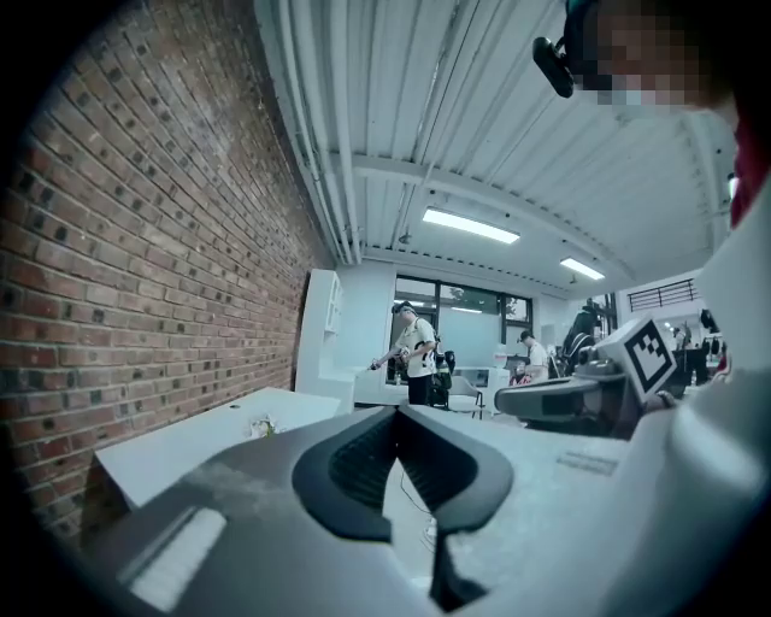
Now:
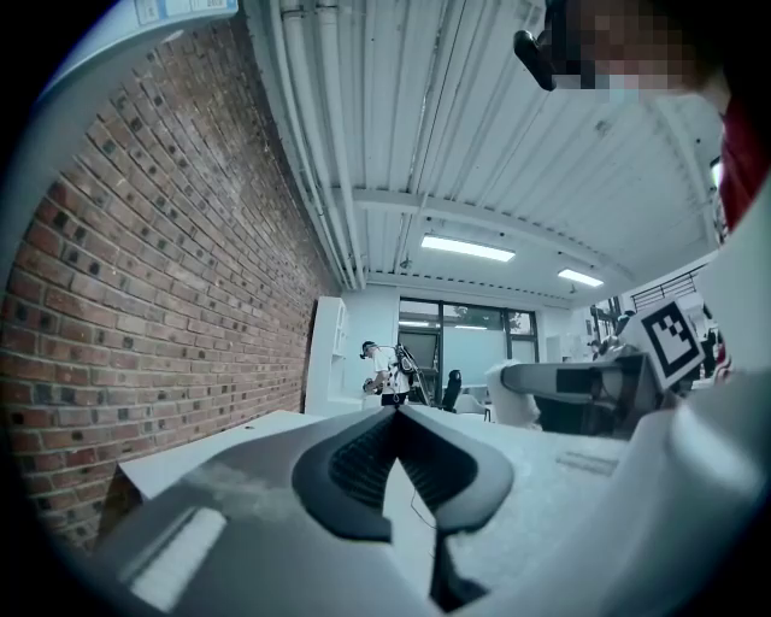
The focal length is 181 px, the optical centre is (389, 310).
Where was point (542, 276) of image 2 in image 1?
[544, 263]
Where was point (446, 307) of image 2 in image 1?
[443, 288]
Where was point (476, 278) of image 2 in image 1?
[476, 260]
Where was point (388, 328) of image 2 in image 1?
[383, 306]
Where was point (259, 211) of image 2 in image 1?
[248, 172]
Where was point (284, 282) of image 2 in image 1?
[274, 251]
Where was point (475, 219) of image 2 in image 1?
[481, 196]
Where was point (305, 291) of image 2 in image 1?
[297, 262]
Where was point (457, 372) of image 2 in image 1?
[451, 354]
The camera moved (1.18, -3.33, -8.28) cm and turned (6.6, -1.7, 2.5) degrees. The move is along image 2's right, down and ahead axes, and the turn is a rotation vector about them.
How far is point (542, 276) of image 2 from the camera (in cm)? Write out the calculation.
Match in image 1: (544, 263)
Lens distortion: too large to triangulate
Estimated depth ≈ 288.9 cm
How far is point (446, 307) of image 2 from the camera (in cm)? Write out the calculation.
Match in image 1: (443, 288)
Lens distortion: small
Without the rotation = (443, 288) rotated by (-6.6, 1.7, -2.5) degrees = (448, 306)
Shift in x = 448 - 446 = 2 px, too small to triangulate
Estimated depth ≈ 376.2 cm
